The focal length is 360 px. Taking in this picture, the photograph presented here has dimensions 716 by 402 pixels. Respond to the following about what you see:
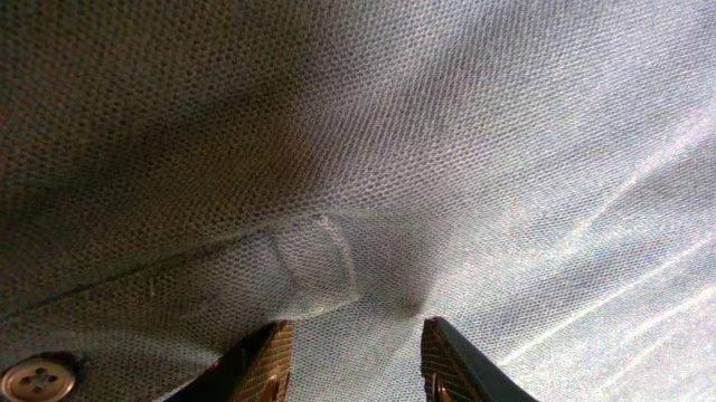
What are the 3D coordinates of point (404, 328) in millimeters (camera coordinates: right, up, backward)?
(13, -38, -109)

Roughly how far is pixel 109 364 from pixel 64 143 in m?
0.05

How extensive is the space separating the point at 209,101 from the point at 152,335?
0.06m

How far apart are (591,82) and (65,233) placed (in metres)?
0.12

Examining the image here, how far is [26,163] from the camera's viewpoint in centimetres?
6.1

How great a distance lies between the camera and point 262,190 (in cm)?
7.5

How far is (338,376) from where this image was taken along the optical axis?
0.11 meters

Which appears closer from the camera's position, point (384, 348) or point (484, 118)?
point (484, 118)

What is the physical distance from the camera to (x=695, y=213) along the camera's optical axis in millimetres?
127

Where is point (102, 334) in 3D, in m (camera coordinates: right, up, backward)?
(-0.056, -0.029, -0.078)

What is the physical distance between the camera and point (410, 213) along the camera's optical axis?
92mm

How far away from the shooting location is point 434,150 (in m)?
0.09

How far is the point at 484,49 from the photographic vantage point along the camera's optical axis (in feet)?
0.26

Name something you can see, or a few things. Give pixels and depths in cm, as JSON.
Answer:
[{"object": "button", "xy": [39, 377], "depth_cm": 7.8}]

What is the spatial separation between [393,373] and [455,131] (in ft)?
0.26

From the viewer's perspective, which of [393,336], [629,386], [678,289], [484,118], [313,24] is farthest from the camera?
[629,386]

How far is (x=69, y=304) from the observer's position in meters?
0.07

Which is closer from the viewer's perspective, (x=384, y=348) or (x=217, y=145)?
(x=217, y=145)
